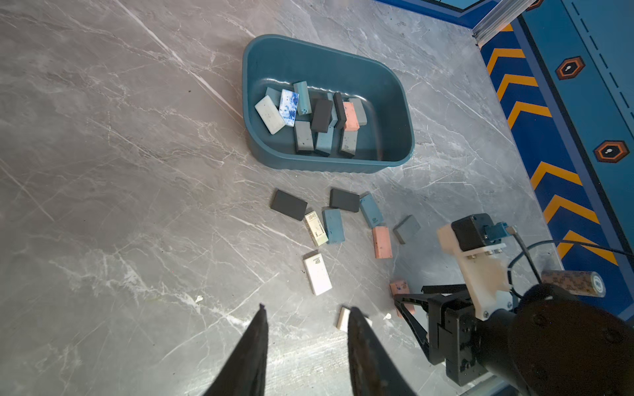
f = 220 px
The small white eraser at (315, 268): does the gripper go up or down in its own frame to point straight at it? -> It's down.
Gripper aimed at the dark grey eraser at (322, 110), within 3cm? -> No.
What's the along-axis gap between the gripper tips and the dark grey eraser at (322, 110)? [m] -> The dark grey eraser at (322, 110) is 0.285m ahead.
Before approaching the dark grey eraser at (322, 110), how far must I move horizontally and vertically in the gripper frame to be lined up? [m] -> Move the gripper 0.018m right and 0.043m up.
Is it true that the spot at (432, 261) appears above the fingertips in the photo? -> Yes.
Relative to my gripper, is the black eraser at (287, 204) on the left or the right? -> Left, that's it.
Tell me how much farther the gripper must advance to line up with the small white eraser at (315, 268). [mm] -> 152mm more.
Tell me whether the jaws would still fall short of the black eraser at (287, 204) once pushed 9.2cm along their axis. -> Yes.
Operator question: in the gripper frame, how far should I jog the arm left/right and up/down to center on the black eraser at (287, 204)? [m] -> It's 0.030m left and 0.055m down.
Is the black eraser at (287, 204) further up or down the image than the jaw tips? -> The black eraser at (287, 204) is further up in the image.
